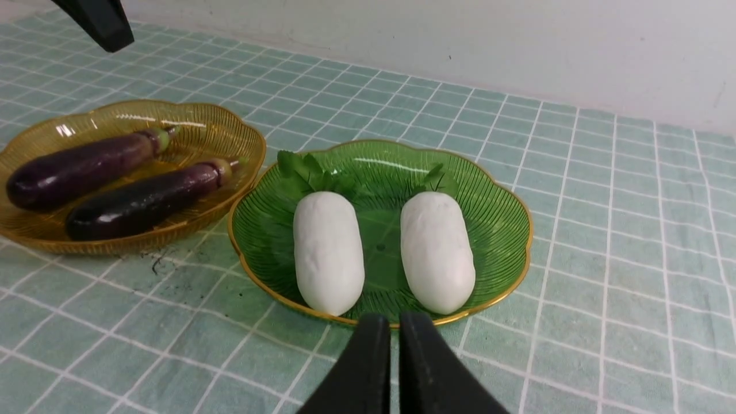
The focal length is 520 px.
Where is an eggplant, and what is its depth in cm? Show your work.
Location: (65, 174)
Edge pixels: (8, 199), (179, 127)
Size in the image = sqrt((179 - 8)^2 + (199 - 127)^2) = 186 px
True size: about 18.2 cm
Depth = focal length * true size / size in the image = 520 * 18.2 / 186 = 50.9 cm
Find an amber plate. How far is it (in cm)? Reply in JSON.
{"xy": [215, 135], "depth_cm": 58.3}
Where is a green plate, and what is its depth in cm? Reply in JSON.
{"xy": [387, 165], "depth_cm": 52.2}
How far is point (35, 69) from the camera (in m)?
0.750
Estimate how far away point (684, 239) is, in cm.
49.9
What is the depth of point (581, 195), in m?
0.551
